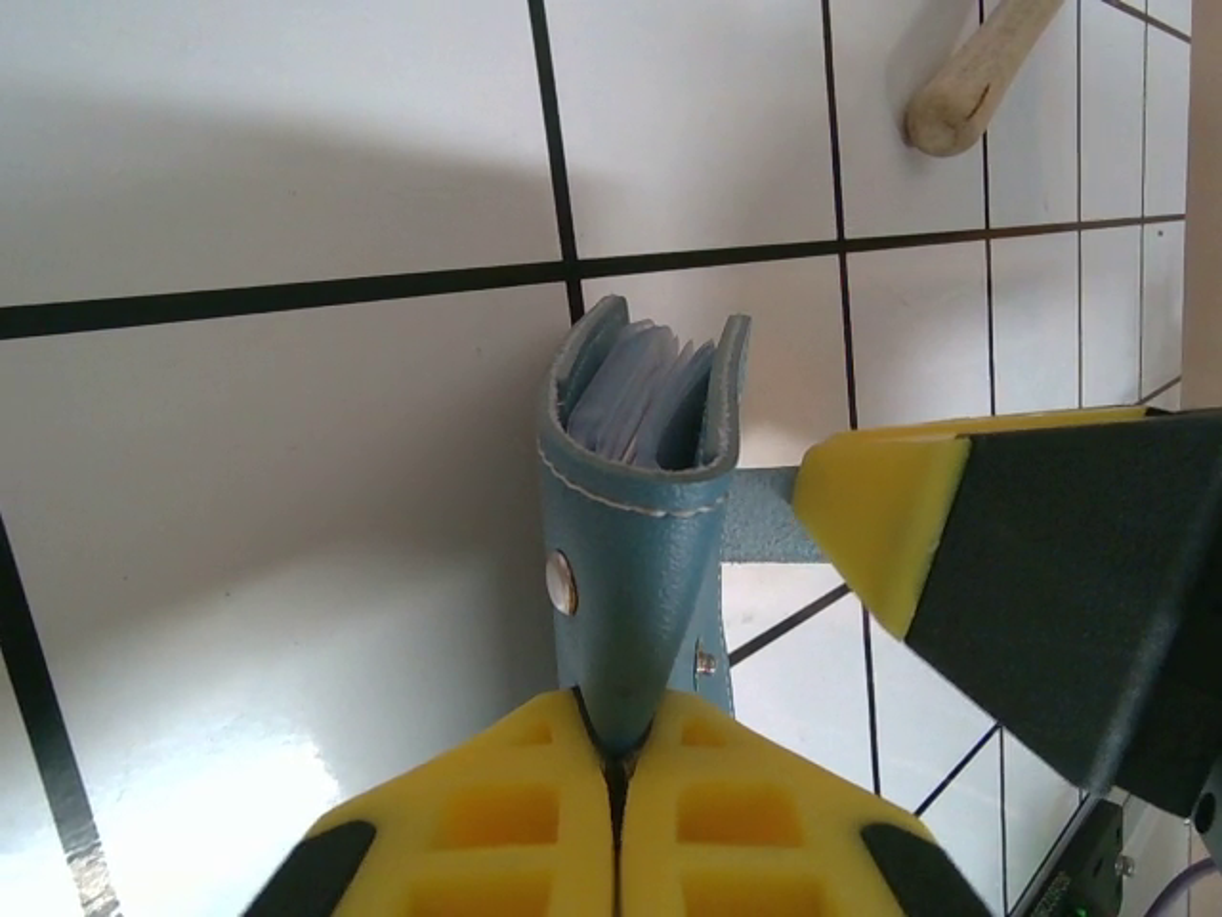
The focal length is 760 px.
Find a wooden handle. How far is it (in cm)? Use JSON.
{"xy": [948, 115], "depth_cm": 21.8}
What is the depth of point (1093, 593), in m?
0.108
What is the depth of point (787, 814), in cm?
6.8
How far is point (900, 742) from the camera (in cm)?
25.8
